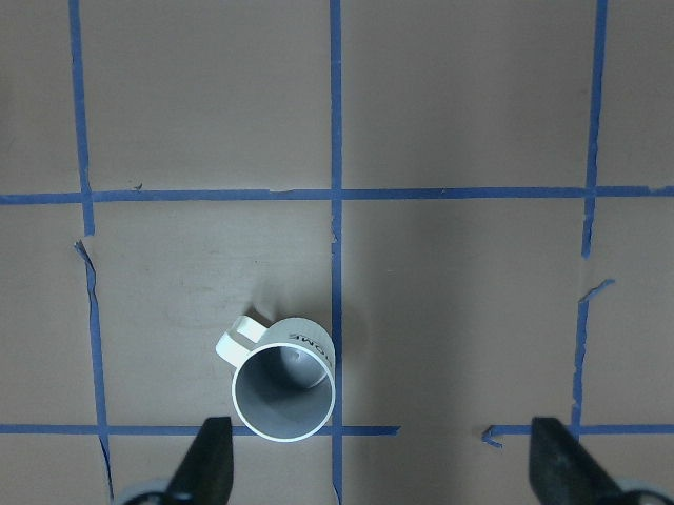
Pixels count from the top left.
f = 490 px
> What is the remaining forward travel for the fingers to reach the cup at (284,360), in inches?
12.5 in.
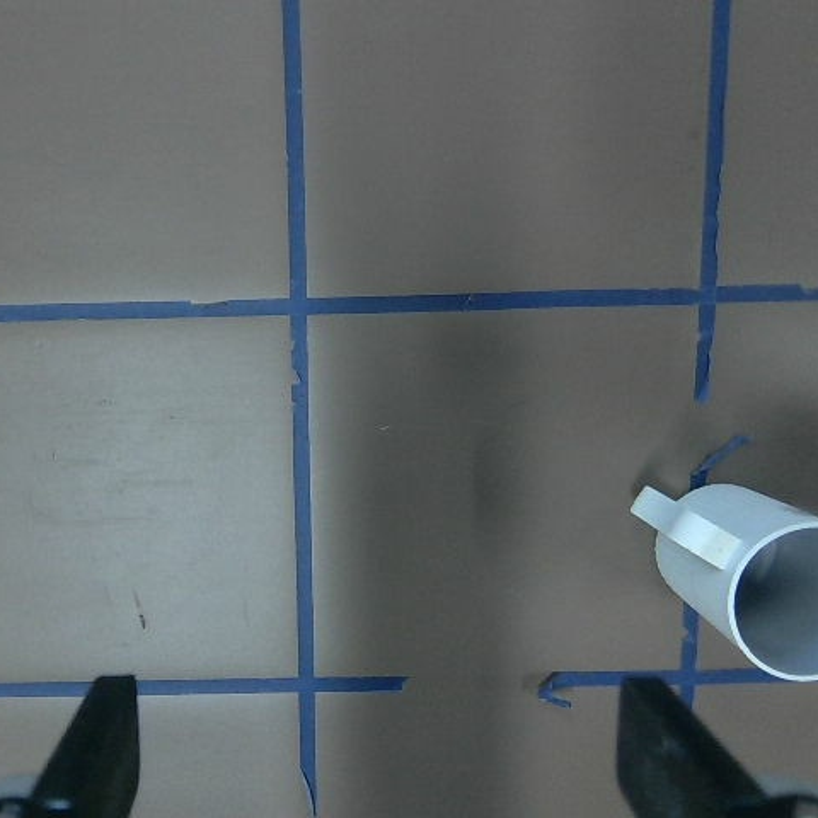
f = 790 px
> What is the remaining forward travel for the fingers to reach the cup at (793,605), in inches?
11.0 in.
